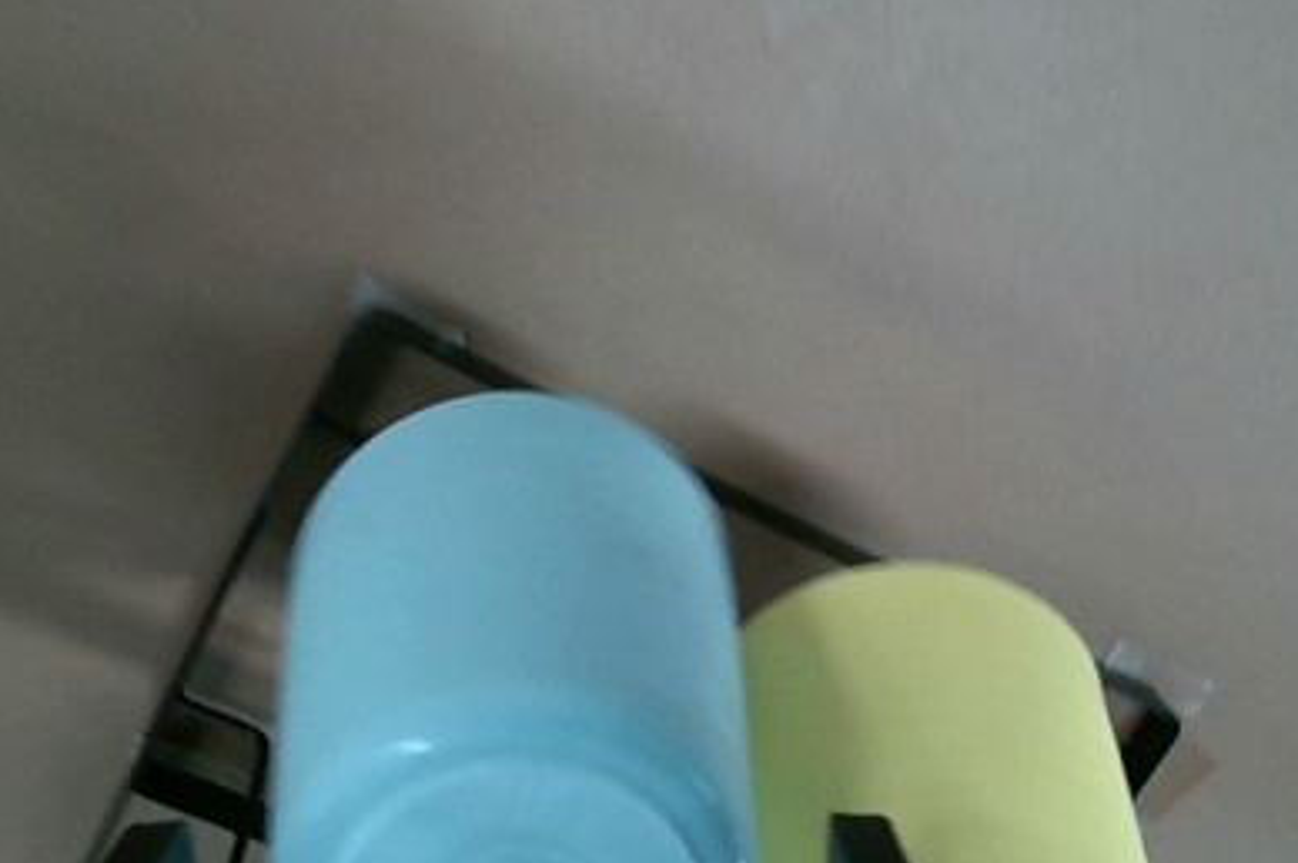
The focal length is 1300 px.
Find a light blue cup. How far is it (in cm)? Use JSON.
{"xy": [513, 834], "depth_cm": 15.8}
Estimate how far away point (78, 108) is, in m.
0.28
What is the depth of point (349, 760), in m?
0.16
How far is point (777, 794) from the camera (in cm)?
20.0
